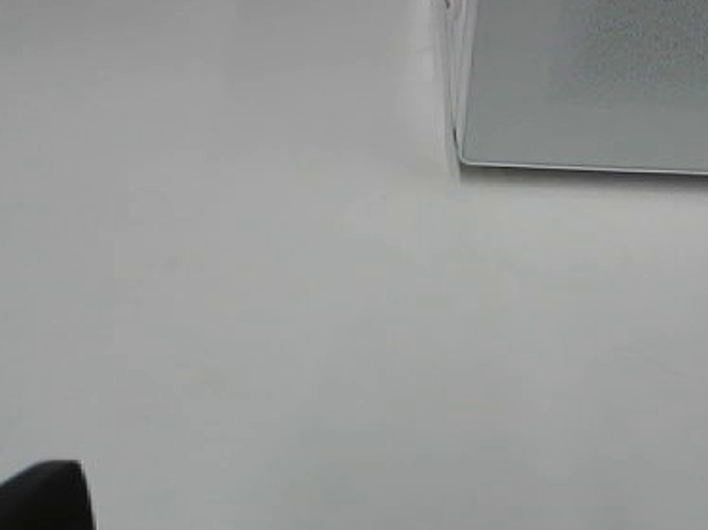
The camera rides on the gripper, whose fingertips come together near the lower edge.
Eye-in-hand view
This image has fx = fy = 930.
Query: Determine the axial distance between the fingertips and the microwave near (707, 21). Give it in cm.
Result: 37.0
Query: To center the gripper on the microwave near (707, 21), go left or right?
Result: right
